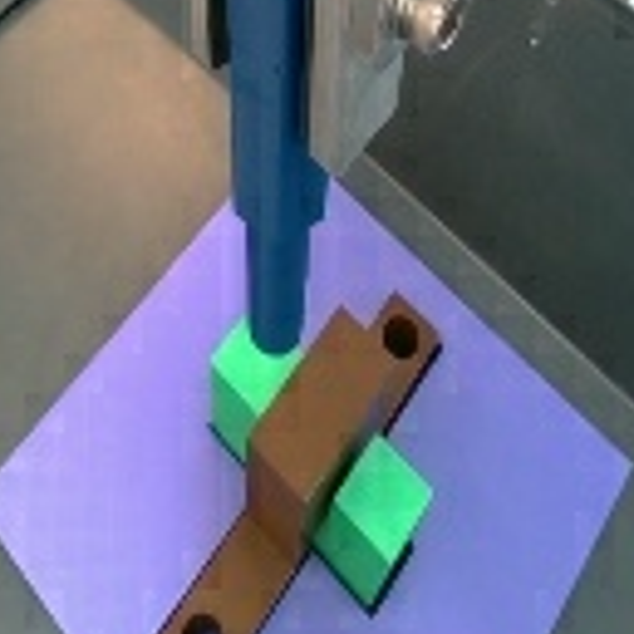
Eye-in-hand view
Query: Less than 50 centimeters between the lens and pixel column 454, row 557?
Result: yep
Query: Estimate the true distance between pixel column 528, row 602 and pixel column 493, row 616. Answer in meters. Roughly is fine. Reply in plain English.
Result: The distance of pixel column 528, row 602 from pixel column 493, row 616 is about 0.02 meters.
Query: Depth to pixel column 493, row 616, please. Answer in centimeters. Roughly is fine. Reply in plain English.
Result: Along the camera's viewing axis, pixel column 493, row 616 is 37 centimeters out.
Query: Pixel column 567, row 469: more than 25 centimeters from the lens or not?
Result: yep
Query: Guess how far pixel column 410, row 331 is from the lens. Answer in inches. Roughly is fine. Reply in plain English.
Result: Looking through the camera, pixel column 410, row 331 is about 16 inches away.
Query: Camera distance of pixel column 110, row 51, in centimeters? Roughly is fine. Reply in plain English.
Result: The distance between the lens and pixel column 110, row 51 is 53 centimeters.
